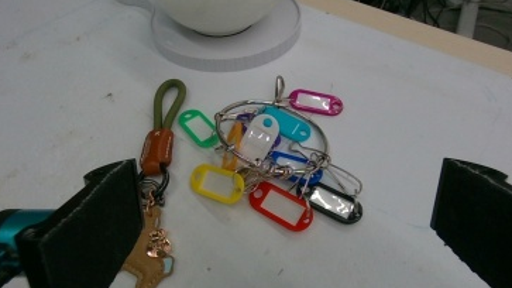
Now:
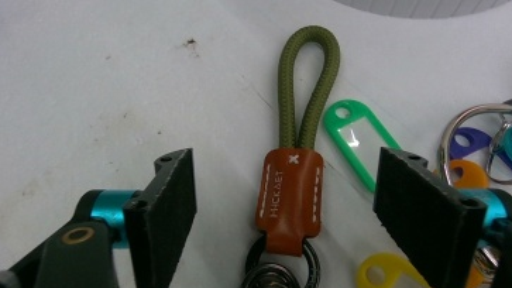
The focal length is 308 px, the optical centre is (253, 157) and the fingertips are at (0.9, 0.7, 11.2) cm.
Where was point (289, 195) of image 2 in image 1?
[155, 149]
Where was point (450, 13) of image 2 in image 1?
[243, 68]
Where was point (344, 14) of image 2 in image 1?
[191, 73]
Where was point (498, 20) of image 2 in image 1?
[266, 69]
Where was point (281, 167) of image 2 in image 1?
[151, 138]
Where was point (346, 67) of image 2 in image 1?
[191, 96]
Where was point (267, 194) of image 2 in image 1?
[145, 151]
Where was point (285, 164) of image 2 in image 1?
[153, 136]
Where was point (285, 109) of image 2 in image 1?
[157, 116]
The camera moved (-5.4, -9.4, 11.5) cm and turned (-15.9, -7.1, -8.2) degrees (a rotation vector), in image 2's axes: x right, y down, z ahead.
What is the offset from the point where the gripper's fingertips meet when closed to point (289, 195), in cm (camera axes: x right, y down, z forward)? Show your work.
Match in image 1: (155, 149)
Lens distortion: small
With the camera's turn undone = (155, 149) rotated by (15.9, 7.1, 8.2) degrees = (200, 51)
Disparity in y = 51 - 195 = -144 px
Pixels from centre = 51 - 157 = -106 px
Depth = (focal length * move down - pixels from centre * move ahead) / disparity = (308 * (-9.4) - (-106) * 11.5) / (-144) = (-2895.2 - (-1219)) / (-144) = -1676.2 / (-144) = 11.6 cm
Right of the camera = (x - centre x) * depth / focal length = (289 - 253) * 11.6 / 308 = 1.4 cm
Down from the camera = (y - centre y) * depth / focal length = (195 - 157) * 11.6 / 308 = 1.4 cm
Offset = (right, down, depth) - fingertips = (1.4, 1.4, 11.6) - (0.9, 0.7, 11.2) = (0.5, 0.7, 0.4) cm
Would the fingertips close on that exact spot? yes
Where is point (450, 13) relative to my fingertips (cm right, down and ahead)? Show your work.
Match in image 1: (243, 68)
Lens distortion: small
With the camera's turn undone = (243, 68) rotated by (15.9, 7.1, 8.2) degrees = (304, -34)
Disparity in x = 304 - 450 = -146 px
Pixels from centre = 304 - 253 = 51 px
Depth = (focal length * move right - pixels from centre * move ahead) / disparity = (308 * (-5.4) - 51 * 11.5) / (-146) = (-1663.2 - 586.5) / (-146) = -2249.7 / (-146) = 15.4 cm
Right of the camera: about 10.0 cm
Down from the camera: about -7.3 cm
Offset = (right, down, depth) - fingertips = (10.0, -7.3, 15.4) - (0.9, 0.7, 11.2) = (9.1, -8.0, 4.2) cm
Would the fingertips close on that exact spot? no
